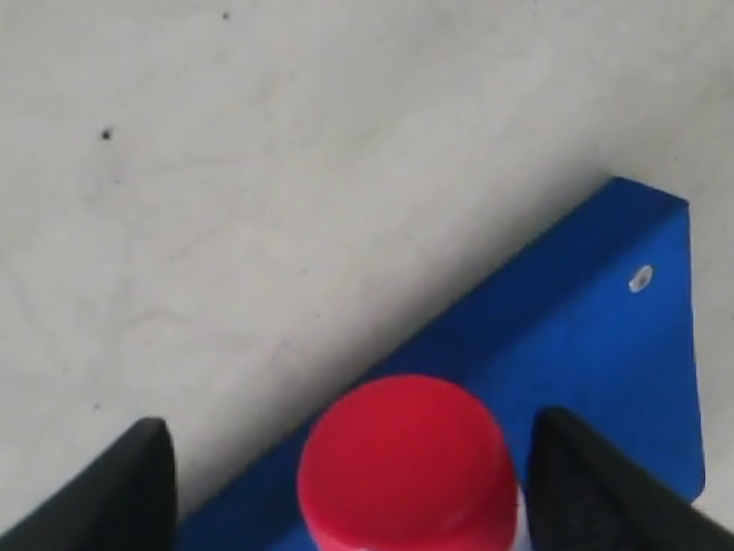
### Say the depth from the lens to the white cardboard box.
not in view

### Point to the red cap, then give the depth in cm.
x=404, y=488, 10.3 centimeters

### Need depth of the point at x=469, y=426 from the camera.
10.8 centimeters

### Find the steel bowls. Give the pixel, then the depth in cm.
no steel bowls in this image

